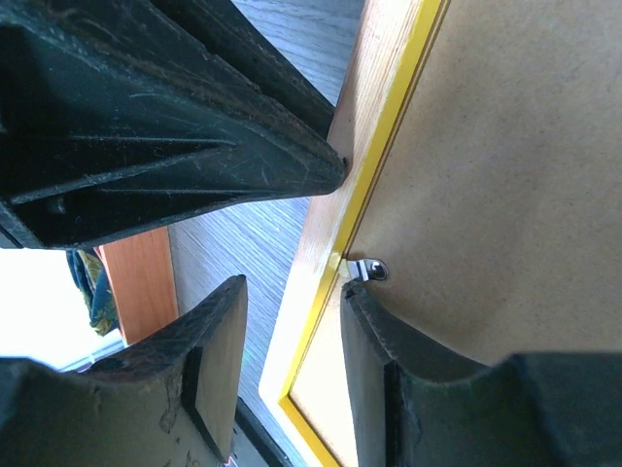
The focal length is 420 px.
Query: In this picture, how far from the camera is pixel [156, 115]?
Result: 0.084 m
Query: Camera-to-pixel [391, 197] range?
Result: 0.124 m
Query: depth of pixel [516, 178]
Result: 0.094 m
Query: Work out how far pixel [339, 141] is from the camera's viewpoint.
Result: 0.120 m
